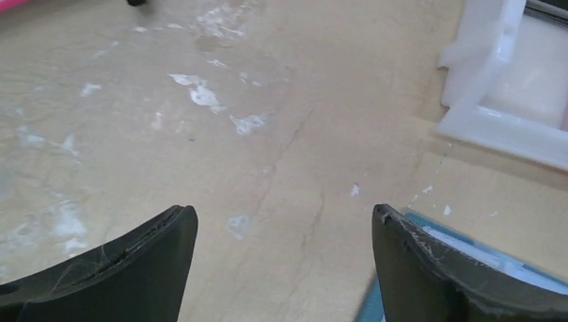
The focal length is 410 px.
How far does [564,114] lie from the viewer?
294 mm

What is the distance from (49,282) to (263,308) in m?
0.22

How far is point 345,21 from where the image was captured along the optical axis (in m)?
0.28

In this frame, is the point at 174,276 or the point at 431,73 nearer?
the point at 174,276

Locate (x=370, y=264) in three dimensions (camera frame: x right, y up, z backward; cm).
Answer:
(6.2, -7.3, -28.7)

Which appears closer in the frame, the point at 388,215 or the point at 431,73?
the point at 388,215

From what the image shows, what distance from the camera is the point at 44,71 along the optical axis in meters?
0.27

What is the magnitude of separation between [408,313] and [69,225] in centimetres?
24.2

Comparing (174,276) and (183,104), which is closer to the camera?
(174,276)

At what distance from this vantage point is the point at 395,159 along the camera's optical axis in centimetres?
28.7

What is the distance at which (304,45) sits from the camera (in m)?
0.28

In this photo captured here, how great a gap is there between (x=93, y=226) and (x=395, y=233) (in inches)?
8.85

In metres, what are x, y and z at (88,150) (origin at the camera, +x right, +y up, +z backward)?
(-0.128, 0.007, -0.271)

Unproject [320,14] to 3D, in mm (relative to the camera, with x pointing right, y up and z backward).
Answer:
(26, 103, -281)

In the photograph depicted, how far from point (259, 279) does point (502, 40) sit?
0.693 feet

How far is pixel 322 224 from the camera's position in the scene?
11.18 inches

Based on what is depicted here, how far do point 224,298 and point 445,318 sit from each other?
22.6cm

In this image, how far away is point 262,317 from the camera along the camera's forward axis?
282mm

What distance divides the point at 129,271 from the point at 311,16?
23.3 centimetres

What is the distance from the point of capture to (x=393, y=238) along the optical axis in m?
0.11

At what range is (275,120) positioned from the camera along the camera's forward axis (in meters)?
0.28
